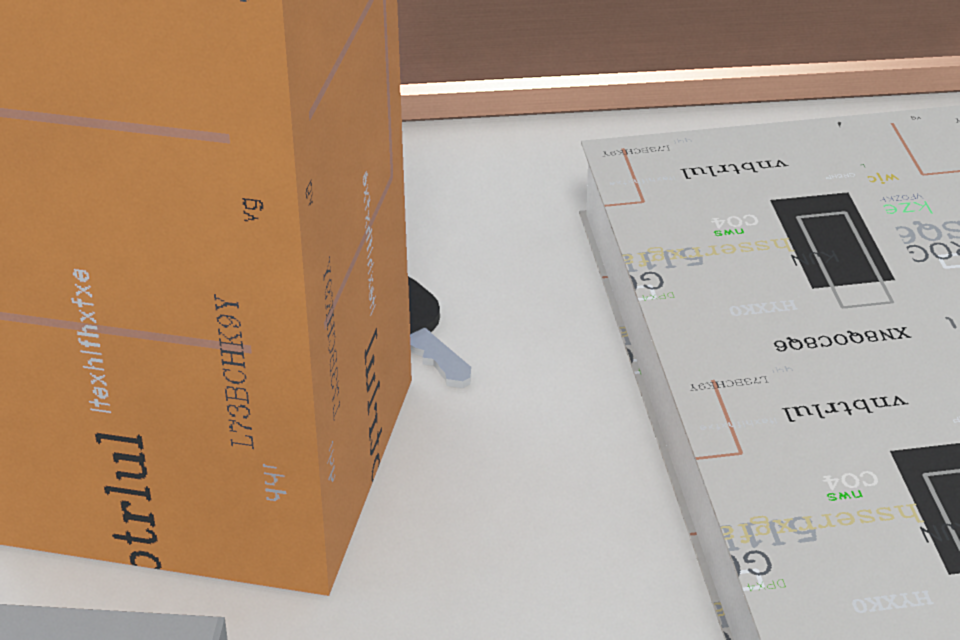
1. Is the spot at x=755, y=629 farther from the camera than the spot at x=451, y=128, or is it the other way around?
the spot at x=451, y=128
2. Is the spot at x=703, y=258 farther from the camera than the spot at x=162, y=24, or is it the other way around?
the spot at x=703, y=258
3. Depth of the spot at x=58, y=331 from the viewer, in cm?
38.2 cm
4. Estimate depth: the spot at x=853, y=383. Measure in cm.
43.0 cm
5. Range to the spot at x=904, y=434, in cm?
41.7 cm
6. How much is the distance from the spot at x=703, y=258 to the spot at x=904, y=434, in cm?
7.3 cm
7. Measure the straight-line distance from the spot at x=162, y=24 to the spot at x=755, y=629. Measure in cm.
16.0 cm
